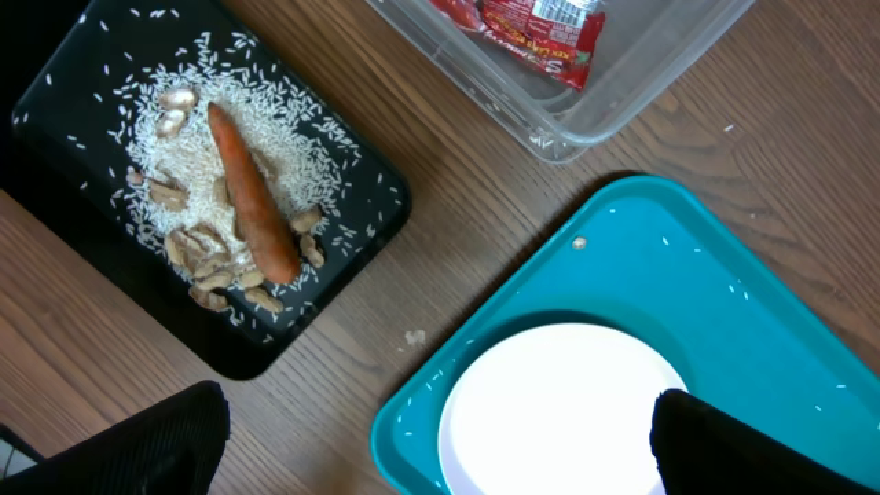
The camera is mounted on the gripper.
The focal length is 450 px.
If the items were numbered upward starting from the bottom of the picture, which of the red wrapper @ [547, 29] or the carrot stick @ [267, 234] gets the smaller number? the carrot stick
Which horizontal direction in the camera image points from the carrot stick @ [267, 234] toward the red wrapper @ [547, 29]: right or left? right
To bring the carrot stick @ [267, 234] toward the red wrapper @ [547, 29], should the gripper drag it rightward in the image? yes
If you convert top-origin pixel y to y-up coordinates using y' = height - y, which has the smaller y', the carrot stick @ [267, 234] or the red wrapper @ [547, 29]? the carrot stick
